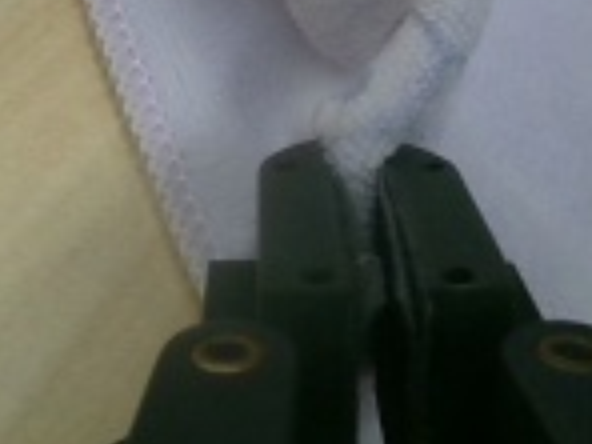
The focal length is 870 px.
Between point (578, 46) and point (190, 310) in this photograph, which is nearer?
point (190, 310)

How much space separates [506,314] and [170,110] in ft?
0.146

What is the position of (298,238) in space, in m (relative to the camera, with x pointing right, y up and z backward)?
(0.000, -0.001, -0.082)

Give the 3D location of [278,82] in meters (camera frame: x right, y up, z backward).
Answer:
(-0.002, 0.018, -0.107)

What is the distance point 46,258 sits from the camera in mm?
107

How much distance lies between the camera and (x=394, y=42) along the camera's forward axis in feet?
0.348

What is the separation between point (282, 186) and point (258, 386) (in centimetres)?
2.9

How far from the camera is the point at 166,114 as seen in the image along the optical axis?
0.098 m

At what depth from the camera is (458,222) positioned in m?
0.085

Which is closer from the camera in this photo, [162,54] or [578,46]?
[162,54]

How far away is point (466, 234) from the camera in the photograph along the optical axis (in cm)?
8.3

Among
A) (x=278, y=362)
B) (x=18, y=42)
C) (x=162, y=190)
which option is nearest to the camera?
(x=278, y=362)

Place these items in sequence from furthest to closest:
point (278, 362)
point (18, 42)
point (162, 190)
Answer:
point (18, 42) → point (162, 190) → point (278, 362)

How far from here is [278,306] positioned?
0.075m

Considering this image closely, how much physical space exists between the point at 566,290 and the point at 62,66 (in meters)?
0.067

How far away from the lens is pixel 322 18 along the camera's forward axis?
0.360 feet

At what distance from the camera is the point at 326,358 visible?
0.076 meters

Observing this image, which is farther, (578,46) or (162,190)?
(578,46)

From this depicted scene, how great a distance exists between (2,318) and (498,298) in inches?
2.34

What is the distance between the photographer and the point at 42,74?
0.354 ft

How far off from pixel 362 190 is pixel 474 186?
0.021 metres

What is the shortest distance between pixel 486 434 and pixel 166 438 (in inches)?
1.21

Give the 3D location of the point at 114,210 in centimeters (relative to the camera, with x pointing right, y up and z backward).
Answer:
(-2.0, 0.1, -9.6)
